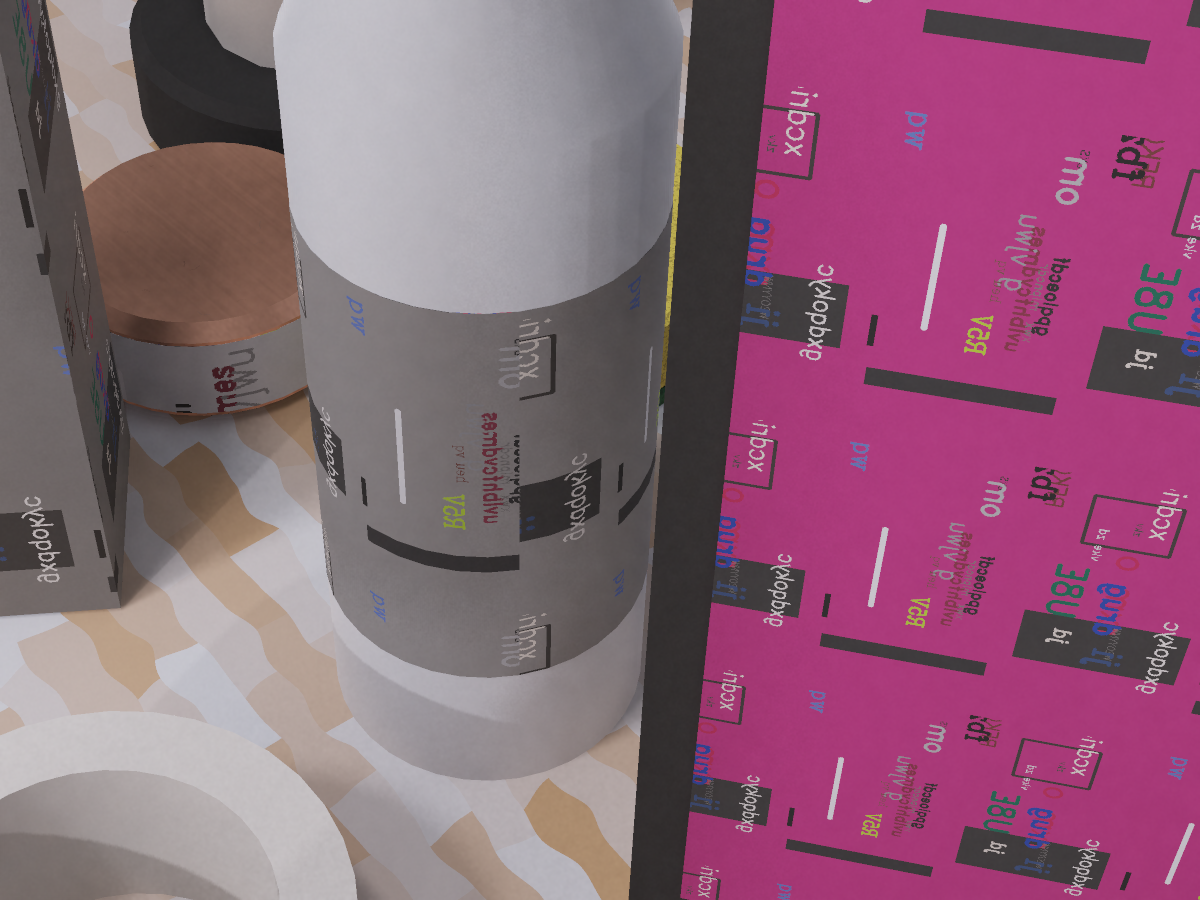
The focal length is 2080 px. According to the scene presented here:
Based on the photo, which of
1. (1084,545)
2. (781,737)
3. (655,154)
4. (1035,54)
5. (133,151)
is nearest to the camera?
(1035,54)

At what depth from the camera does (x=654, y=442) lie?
45.3 cm

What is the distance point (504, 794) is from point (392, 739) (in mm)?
30

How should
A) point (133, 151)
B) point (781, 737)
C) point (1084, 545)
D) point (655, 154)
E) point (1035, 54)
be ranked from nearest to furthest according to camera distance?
1. point (1035, 54)
2. point (1084, 545)
3. point (781, 737)
4. point (655, 154)
5. point (133, 151)

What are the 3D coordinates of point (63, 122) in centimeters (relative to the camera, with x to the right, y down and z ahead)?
(-12.4, -7.6, 48.0)

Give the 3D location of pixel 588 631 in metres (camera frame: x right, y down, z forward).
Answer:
(-0.003, 0.041, 0.466)

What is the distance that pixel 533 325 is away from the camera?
389 mm

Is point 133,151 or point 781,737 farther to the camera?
point 133,151

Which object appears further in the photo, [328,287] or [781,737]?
[328,287]

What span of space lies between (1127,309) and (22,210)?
262 millimetres

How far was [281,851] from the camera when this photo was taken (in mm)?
422

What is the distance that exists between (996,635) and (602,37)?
0.131m

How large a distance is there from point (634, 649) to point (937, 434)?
0.238 metres

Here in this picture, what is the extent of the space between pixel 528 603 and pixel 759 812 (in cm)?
12.4

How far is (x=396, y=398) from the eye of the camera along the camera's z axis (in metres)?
0.406

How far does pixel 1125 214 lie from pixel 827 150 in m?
0.034

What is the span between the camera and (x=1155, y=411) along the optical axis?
25.6 cm

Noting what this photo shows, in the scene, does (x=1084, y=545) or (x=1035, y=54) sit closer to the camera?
(x=1035, y=54)

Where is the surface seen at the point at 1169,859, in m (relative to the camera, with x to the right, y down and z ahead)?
(0.088, 0.063, 0.320)

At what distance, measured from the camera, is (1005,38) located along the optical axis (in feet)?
0.731

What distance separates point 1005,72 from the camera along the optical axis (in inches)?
8.88

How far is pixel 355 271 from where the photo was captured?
38.7 centimetres

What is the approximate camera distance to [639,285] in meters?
0.402
